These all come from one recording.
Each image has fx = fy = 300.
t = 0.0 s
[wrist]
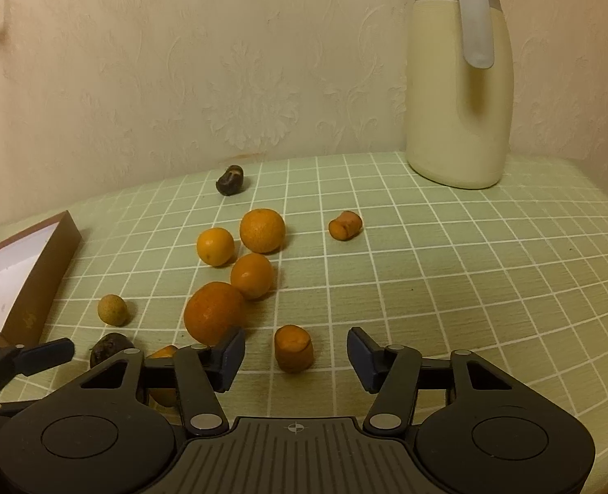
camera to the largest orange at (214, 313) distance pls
About 17.9 centimeters
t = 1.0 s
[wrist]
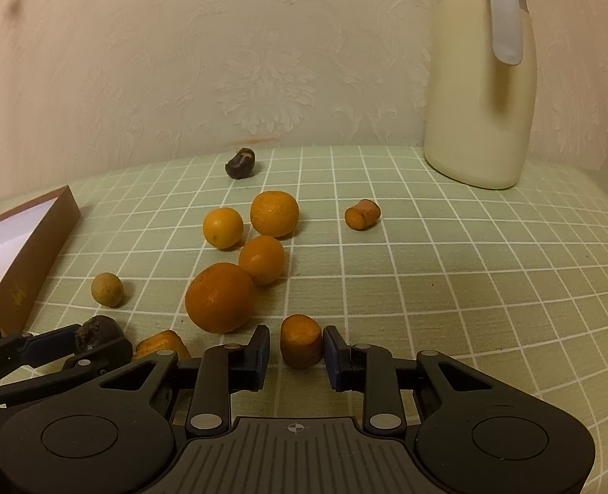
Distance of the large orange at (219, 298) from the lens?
About 16.3 centimeters
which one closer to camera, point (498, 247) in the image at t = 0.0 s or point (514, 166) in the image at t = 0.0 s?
Point (498, 247) in the image at t = 0.0 s
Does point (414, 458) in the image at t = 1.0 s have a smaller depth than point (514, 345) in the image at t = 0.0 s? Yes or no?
Yes
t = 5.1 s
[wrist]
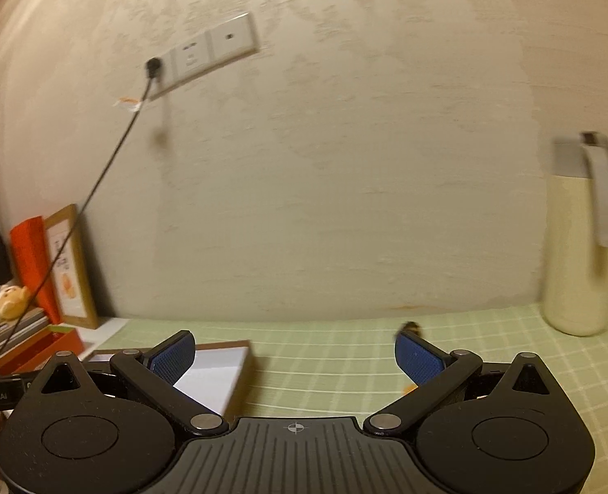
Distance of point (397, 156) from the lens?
About 43.7 centimeters
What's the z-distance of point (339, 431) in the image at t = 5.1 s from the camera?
About 5.4 centimeters
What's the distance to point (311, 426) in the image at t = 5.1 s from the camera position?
About 5.6 centimeters
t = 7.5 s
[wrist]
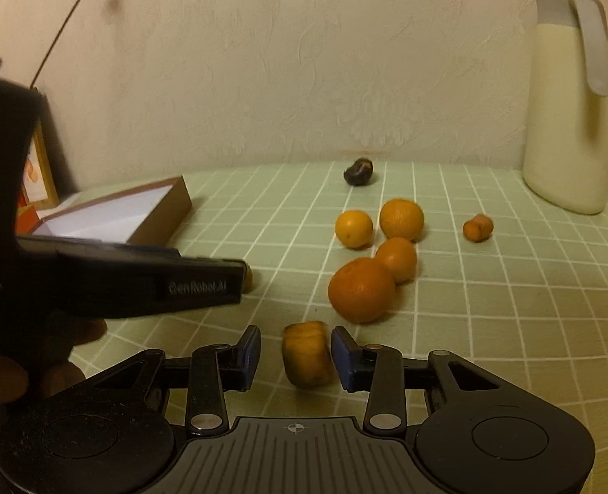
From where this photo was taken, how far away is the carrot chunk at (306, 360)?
About 12.6 centimeters
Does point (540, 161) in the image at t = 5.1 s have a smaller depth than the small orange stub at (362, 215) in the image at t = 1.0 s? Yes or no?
No
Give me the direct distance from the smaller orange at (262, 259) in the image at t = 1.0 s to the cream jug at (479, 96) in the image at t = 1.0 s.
About 26.1 centimeters
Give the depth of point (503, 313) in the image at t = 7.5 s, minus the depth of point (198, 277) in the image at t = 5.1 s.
-43.3 centimeters
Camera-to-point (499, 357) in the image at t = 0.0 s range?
About 16.1 centimeters
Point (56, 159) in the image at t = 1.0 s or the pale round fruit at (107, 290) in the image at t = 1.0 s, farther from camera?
Point (56, 159) in the image at t = 1.0 s
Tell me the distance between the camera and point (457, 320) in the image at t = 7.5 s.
About 18.2 centimeters
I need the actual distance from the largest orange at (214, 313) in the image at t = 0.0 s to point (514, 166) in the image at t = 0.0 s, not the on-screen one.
About 43.9 centimeters
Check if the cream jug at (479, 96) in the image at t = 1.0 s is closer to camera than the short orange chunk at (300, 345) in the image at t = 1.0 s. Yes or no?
No
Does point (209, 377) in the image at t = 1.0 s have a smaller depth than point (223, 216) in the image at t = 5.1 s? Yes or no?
Yes
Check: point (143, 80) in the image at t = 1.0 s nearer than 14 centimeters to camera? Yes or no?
No
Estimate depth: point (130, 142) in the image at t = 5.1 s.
About 57.2 centimeters
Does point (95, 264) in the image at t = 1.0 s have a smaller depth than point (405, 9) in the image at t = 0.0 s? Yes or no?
Yes
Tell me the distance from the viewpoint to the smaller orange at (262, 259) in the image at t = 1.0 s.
About 19.8 centimeters
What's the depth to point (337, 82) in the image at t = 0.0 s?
About 37.5 centimeters
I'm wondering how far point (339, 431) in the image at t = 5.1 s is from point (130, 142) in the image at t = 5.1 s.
About 70.1 centimeters
